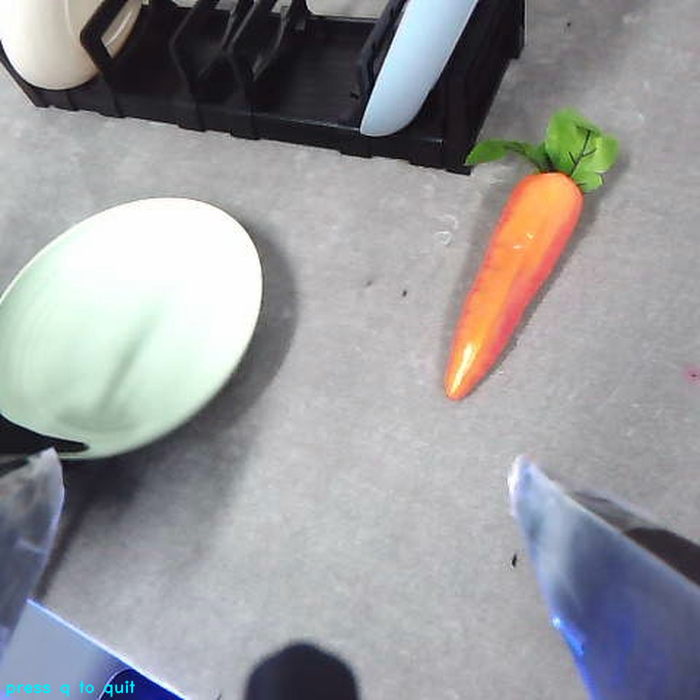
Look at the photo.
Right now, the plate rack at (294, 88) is 42.5 cm from the gripper tips.
